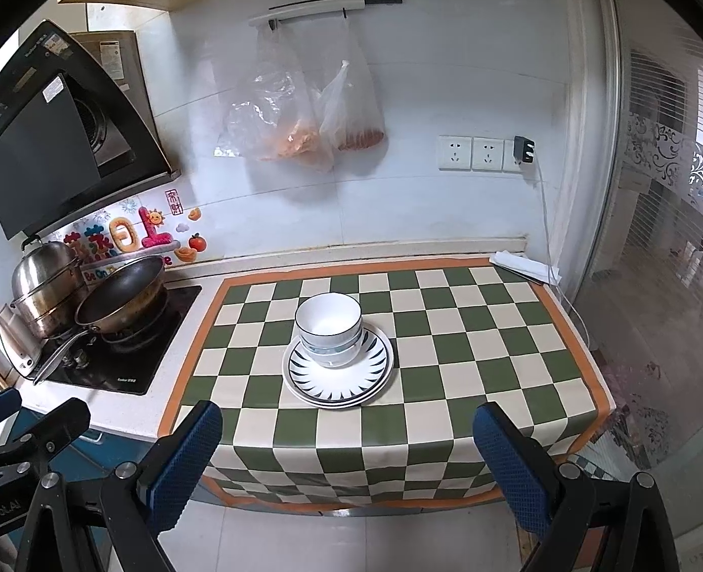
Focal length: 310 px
The camera is separated from point column 267, row 416 by 0.501 meters.
Measured in 3D, the distance from point column 349, row 571 to point column 347, row 47 is 1.507 meters.
The camera sees point column 537, row 124 at a depth of 0.622 meters.
As far as I can tell, point column 349, row 571 is 0.745 meters from the camera.
Seen from the camera, point column 544, row 480 lies at a depth of 0.059 meters.
